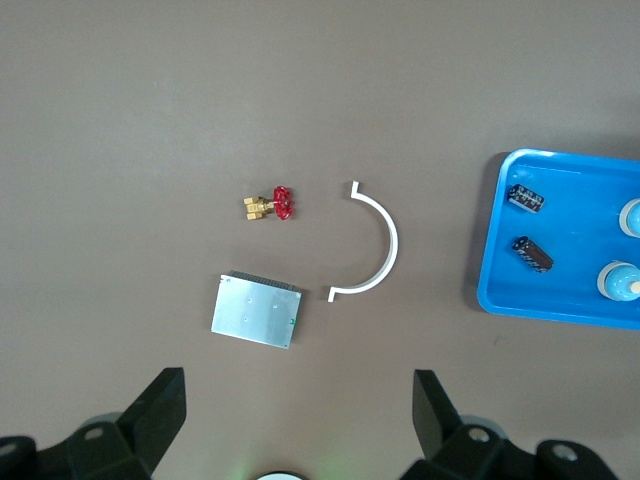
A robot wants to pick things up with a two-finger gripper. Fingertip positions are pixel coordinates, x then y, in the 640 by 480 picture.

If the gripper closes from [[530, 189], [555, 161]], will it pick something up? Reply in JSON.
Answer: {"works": false, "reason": "finger_hits_object"}

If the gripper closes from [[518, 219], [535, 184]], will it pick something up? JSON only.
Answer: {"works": true}

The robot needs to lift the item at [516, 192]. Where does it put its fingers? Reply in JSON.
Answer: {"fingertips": [[511, 211], [528, 185]]}

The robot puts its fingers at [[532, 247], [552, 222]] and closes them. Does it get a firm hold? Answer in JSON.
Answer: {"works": false, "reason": "finger_hits_object"}

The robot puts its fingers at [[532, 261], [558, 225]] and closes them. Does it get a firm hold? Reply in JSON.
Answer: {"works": false, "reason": "finger_hits_object"}

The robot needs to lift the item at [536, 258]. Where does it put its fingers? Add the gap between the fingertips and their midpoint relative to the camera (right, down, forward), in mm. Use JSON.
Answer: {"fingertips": [[518, 264], [540, 242]], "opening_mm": 49, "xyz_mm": [337, 15, 631]}

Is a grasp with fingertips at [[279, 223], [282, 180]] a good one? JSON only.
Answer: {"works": true}

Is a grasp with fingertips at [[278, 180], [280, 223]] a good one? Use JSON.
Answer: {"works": true}

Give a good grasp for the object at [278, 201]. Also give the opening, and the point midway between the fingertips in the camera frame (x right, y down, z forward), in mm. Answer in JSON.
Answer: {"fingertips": [[269, 204], [296, 200]], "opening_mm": 43, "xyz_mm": [-63, -66, 611]}

